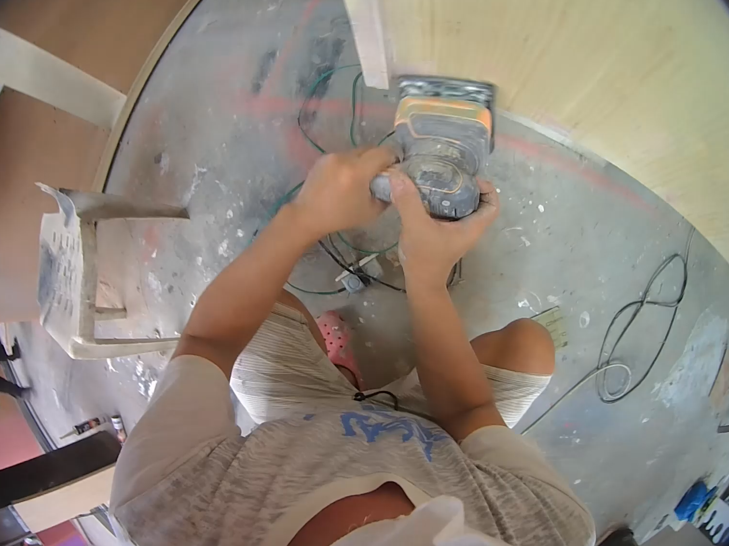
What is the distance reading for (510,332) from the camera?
0.40 meters

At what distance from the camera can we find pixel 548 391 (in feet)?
2.14

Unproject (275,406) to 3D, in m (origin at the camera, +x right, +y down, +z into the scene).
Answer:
(-0.140, 0.212, 0.423)

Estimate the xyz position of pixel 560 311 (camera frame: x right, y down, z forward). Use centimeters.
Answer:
(51.4, 10.2, 65.1)

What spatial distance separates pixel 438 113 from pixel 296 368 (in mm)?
387

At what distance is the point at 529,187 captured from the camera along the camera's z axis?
2.202 ft

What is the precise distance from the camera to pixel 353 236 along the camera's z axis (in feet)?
2.40

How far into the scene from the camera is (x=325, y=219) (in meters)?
0.28

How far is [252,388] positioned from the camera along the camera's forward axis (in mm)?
405

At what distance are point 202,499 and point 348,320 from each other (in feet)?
1.99

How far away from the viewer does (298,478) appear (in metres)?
0.18

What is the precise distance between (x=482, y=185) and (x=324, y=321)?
523 millimetres

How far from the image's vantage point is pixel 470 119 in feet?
0.78

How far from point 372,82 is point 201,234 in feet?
2.39

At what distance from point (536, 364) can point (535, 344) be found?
0.102ft

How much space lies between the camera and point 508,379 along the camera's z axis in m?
0.36

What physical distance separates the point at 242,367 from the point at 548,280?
715 millimetres

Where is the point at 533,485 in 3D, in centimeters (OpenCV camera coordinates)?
(13.8, 17.2, 16.5)
